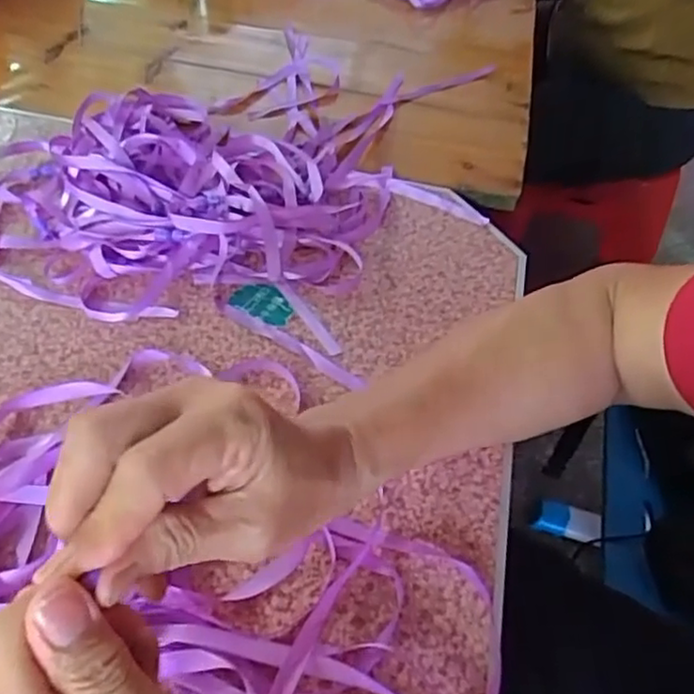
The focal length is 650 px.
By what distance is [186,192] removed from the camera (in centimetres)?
50.3

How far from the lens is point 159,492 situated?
21.9 centimetres

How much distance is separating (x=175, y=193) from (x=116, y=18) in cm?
36.0

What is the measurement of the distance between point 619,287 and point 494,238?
147 millimetres

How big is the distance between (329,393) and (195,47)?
18.23 inches

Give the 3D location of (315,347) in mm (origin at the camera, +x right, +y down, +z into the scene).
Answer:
(-22, 0, 435)

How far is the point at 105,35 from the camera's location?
2.270 ft

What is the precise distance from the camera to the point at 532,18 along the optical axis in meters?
0.77

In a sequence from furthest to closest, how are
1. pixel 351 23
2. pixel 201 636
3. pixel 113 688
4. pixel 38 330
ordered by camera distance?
pixel 351 23 > pixel 38 330 > pixel 201 636 > pixel 113 688

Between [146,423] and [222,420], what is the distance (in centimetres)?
2.8

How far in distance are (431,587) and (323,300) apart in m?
0.20

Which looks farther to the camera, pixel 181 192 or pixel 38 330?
pixel 181 192

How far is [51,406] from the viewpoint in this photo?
0.39 meters

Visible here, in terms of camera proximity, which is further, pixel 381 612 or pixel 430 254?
pixel 430 254

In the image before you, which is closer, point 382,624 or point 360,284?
point 382,624

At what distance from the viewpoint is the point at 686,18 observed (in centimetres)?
85.0

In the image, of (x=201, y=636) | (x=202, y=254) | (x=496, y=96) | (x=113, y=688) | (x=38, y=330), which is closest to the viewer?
(x=113, y=688)

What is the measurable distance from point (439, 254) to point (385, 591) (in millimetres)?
256

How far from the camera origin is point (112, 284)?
0.46 m

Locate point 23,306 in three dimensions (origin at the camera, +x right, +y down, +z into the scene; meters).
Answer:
(-0.225, -0.028, 0.442)

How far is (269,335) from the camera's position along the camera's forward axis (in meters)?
0.44

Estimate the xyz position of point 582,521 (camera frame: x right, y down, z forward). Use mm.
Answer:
(384, 284, 1107)

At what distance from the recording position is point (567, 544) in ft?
3.67
